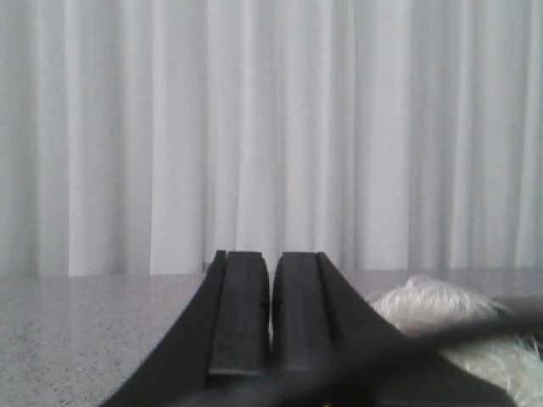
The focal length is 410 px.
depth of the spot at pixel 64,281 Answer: 67.6 cm
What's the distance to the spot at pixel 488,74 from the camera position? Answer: 78.1 cm
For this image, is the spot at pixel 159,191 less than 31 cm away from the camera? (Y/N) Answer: N
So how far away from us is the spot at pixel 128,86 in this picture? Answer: 72.1 cm
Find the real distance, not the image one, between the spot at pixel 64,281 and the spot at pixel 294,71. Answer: 52.2 cm
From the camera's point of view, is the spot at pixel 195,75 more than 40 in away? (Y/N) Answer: N
